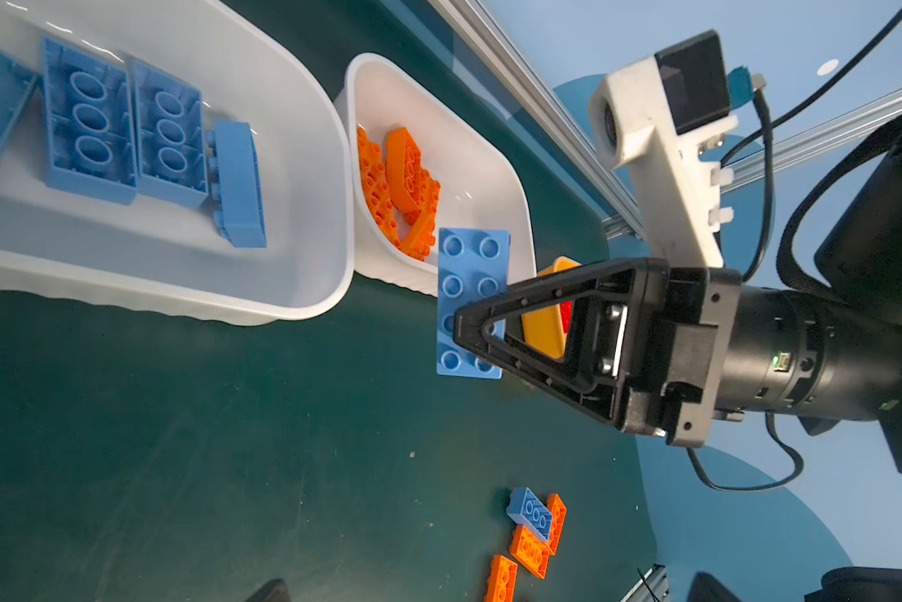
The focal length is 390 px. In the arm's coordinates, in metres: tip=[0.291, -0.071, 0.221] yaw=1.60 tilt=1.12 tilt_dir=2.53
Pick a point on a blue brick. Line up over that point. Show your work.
Blue brick: pixel (471, 249)
Going straight down, the gripper lands at: (196, 533)
Gap right in the image ≈ 0.031 m
Gap up in the image ≈ 0.116 m
Image right, in the arm's axes = (cos(yaw), sin(yaw)) = (cos(1.60), sin(1.60)) = (-0.029, 1.000)
Image up, in the arm's axes = (-sin(yaw), cos(yaw)) = (-1.000, -0.029)
Move = gap right × image right + gap up × image up = 0.031 × (-0.029, 1.000) + 0.116 × (-1.000, -0.029) = (-0.117, 0.028) m
New position = tip + move = (0.291, -0.071) + (-0.117, 0.028) = (0.174, -0.043) m
Distance to move = √((-0.117)² + 0.028²) = 0.120 m
Lined up before the move (within 0.02 m)? 0.120 ≥ 0.02, so no
